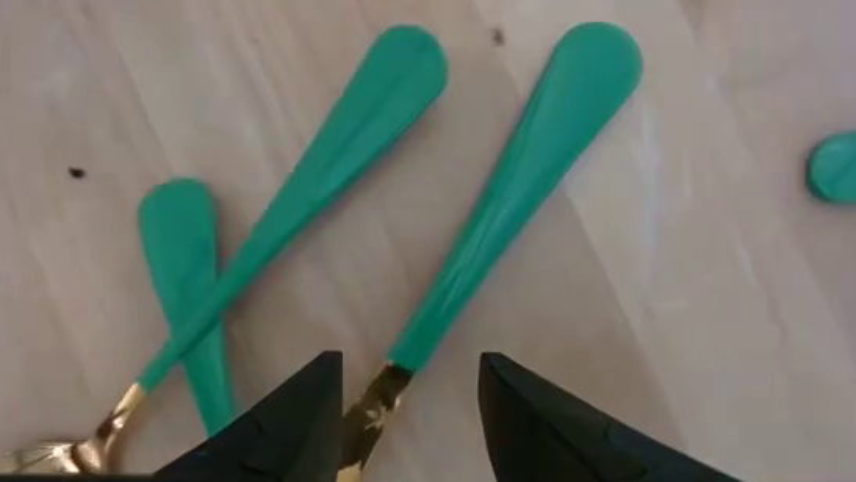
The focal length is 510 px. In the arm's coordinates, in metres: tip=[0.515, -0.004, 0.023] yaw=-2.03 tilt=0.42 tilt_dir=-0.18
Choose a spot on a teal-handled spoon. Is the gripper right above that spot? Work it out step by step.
Teal-handled spoon: at (590, 77)
Going straight down, the gripper lands at: (414, 357)
Error right in the picture: about 0.044 m
Error up in the picture: about 0.071 m
Picture right, in the arm's axes = (cos(yaw), sin(yaw)) = (cos(-2.03), sin(-2.03)) = (-0.443, -0.896)
Picture up, in the arm's axes = (-sin(yaw), cos(yaw)) = (0.896, -0.443)
Move = error right * picture right + error up * picture up = 0.044 * (-0.443, -0.896) + 0.071 * (0.896, -0.443) = (0.044, -0.071) m
Goal = tip + move = (0.515, -0.004) + (0.044, -0.071) = (0.559, -0.075) m
Distance to move = sqrt(0.044^2 + (-0.071)^2) = 0.084 m
Lined up (within 0.02 m)? 0.084 >= 0.02, so no
